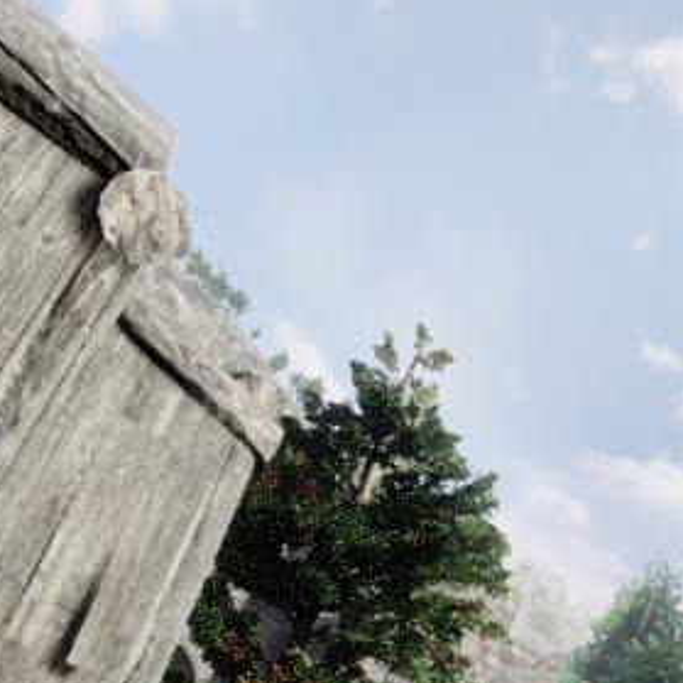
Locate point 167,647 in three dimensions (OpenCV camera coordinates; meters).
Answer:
(-1.31, 2.29, 5.89)

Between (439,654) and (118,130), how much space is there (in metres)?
8.19

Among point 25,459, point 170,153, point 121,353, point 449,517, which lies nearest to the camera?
point 25,459

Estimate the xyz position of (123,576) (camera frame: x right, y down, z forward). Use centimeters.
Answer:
(-158, 169, 567)

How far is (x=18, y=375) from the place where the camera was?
10.5ft

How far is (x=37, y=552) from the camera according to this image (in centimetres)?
538

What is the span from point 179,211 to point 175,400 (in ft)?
9.14

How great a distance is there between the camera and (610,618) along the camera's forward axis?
35586 mm

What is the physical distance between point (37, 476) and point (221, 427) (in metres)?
1.45

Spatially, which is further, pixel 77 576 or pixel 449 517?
pixel 449 517

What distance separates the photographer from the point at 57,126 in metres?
3.38

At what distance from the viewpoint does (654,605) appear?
36982 millimetres

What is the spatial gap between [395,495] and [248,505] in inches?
82.7

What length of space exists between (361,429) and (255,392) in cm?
382

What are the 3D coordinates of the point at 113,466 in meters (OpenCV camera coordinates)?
(-1.68, 0.91, 5.75)

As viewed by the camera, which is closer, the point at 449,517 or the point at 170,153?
the point at 170,153

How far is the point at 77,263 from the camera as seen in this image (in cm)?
341

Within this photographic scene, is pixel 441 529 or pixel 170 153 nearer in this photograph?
pixel 170 153

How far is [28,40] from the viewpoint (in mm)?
3294

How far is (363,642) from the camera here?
9656 mm

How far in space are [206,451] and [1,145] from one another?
340cm

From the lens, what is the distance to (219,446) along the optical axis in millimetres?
6265

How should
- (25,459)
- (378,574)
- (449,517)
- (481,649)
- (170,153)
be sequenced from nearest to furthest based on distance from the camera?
(25,459)
(170,153)
(378,574)
(449,517)
(481,649)
